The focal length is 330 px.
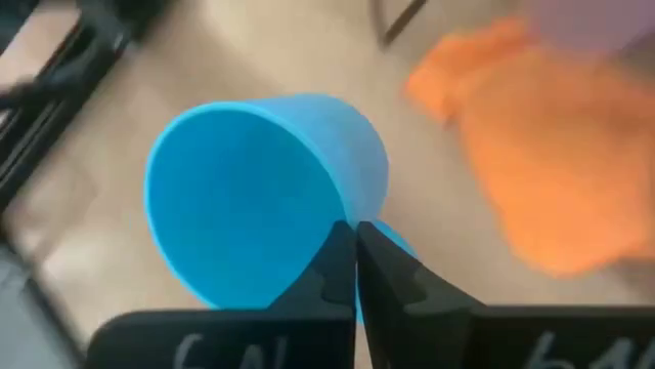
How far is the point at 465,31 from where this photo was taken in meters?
0.320

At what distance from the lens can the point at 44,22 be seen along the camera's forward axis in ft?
1.576

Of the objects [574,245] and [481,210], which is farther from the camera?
[481,210]

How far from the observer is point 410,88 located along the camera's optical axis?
0.321m

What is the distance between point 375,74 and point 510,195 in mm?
170

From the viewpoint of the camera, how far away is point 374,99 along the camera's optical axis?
1.100ft

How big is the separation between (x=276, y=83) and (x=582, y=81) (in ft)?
0.926

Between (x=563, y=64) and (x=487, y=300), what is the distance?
0.204m

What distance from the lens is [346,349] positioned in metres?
0.037

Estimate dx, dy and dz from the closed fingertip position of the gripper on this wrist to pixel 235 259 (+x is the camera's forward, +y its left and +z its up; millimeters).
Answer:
(37, 50, -14)

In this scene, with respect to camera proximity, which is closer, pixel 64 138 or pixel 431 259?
pixel 431 259

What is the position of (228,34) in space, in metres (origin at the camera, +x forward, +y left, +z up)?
(0.395, 0.116, 0.177)

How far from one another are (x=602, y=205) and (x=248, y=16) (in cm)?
39.3

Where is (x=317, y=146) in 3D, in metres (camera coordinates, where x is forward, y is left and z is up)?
(0.104, 0.003, 0.012)

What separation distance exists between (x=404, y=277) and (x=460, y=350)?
0.028 m

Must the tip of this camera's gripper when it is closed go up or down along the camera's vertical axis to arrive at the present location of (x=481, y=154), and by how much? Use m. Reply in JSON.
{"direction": "up", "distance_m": 0.045}

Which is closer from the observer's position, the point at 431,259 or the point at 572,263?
the point at 572,263

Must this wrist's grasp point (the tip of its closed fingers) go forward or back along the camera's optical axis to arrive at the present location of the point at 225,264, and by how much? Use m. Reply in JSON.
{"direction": "forward", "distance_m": 0.033}

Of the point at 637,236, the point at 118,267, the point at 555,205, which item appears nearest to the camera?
the point at 637,236

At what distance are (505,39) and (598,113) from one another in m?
0.098

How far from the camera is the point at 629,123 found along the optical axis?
264 millimetres

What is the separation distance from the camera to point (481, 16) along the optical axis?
0.318 metres

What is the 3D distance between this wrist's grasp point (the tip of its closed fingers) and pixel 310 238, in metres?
0.061

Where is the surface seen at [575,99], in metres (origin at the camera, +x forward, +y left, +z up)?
(0.276, -0.207, 0.070)

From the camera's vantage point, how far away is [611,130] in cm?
26.6

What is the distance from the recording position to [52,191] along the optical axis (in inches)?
17.12

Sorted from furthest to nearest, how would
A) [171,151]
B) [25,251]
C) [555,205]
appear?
1. [25,251]
2. [555,205]
3. [171,151]
